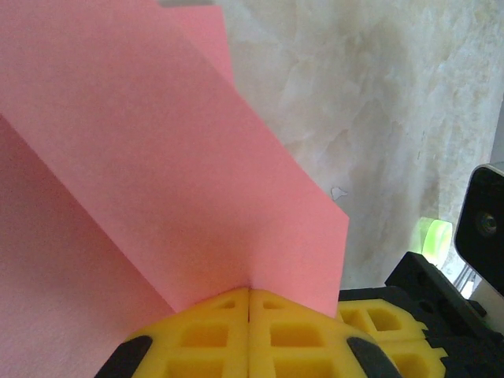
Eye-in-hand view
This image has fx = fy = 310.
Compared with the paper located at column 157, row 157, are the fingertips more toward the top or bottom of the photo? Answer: bottom
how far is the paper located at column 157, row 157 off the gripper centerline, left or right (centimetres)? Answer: 2.1 to the left
